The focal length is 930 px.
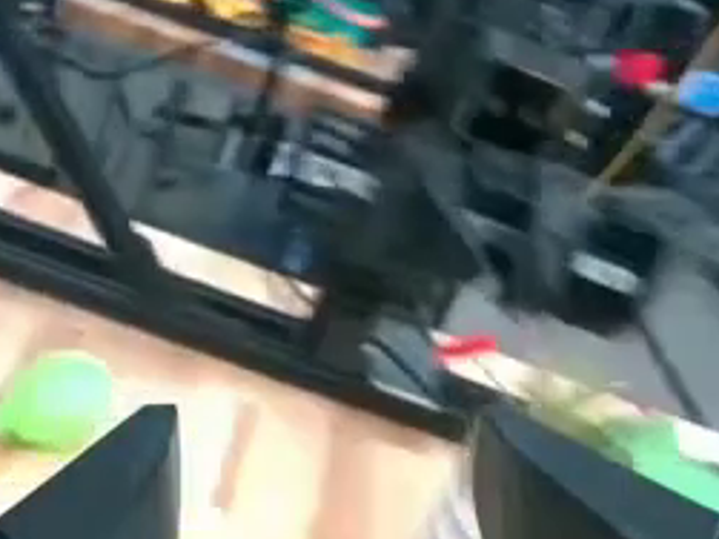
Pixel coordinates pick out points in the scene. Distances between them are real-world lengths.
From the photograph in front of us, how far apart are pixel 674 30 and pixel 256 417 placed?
3.66 metres

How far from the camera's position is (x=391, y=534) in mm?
578

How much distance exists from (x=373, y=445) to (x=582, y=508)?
1.928 ft

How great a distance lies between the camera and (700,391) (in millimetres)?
3146

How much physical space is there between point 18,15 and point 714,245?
3820 mm

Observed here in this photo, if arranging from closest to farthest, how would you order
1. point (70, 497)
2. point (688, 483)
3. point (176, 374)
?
point (70, 497)
point (688, 483)
point (176, 374)

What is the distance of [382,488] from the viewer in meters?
0.62

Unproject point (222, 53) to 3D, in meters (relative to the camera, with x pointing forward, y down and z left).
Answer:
(1.583, -0.368, 0.237)

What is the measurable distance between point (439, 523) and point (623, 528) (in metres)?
0.39

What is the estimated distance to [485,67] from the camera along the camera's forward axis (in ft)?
1.60

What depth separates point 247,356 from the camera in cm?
68.7

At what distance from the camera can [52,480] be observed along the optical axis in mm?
81

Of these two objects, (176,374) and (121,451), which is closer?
(121,451)

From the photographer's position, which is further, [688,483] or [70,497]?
[688,483]

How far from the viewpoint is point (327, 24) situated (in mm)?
1839

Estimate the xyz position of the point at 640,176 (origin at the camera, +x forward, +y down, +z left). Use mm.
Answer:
(3942, -376, -1125)

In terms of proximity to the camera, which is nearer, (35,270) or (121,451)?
(121,451)

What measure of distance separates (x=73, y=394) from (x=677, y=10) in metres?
3.79

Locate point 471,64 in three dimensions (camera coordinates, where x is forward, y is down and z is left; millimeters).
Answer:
(499, -107, -57)

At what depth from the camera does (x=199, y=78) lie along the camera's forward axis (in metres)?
1.60

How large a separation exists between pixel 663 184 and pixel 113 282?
3.56 m

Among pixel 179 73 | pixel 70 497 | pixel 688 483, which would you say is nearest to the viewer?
pixel 70 497

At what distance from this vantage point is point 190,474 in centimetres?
55.5
